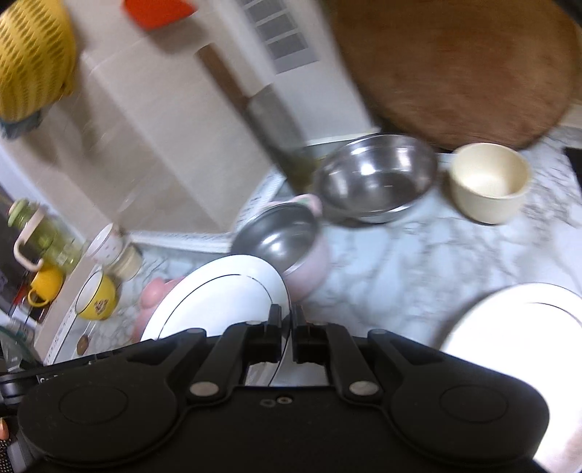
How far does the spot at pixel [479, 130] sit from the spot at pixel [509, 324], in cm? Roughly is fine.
29 cm
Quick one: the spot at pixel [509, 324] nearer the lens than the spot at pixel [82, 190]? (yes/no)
Yes
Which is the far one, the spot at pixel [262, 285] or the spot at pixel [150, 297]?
The spot at pixel [150, 297]
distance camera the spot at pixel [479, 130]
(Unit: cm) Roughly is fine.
31 cm
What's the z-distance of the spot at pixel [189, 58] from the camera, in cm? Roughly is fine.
28 cm
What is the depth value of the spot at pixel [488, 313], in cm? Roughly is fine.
19 cm
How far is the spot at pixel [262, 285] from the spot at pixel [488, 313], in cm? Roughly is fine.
20 cm
